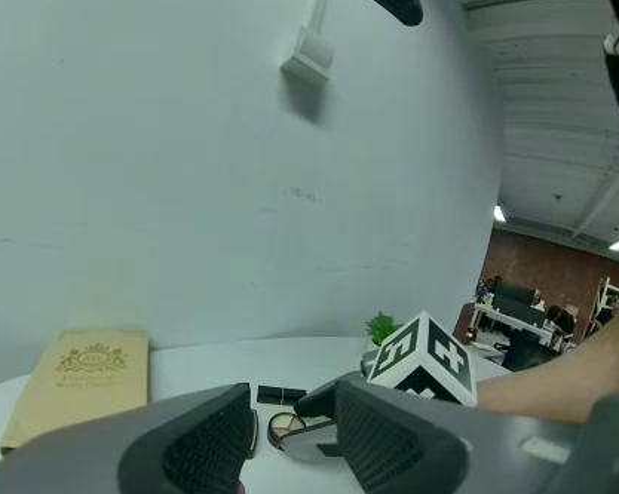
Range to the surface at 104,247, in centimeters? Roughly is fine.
26 cm

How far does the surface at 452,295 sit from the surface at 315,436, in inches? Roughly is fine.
55 in

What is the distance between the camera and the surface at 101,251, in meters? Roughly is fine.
0.26 m

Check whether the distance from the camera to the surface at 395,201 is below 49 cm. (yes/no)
no

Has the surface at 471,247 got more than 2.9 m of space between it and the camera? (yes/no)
no

